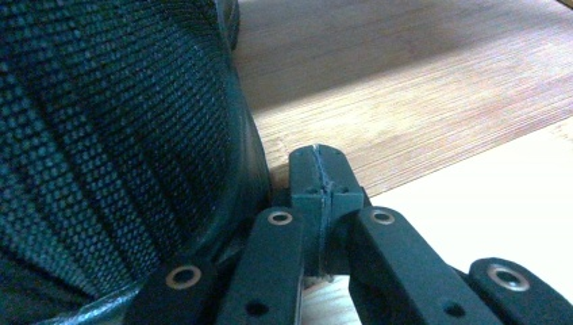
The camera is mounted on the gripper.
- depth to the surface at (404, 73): 15.2 cm
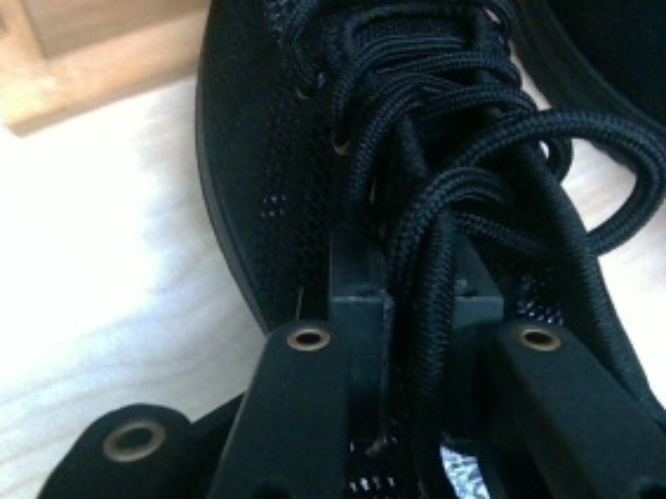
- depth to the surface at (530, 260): 9.9 cm
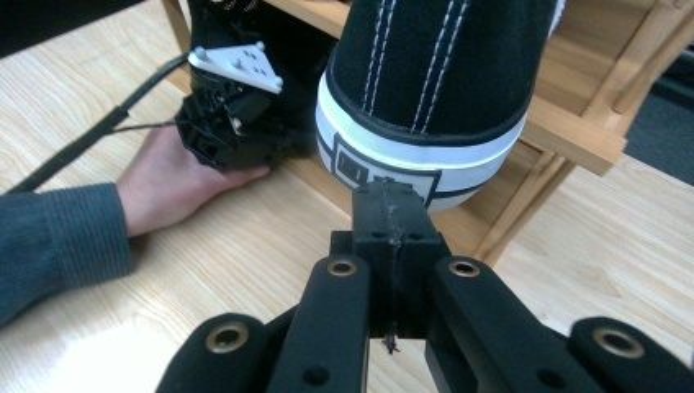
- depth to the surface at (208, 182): 30.6 cm
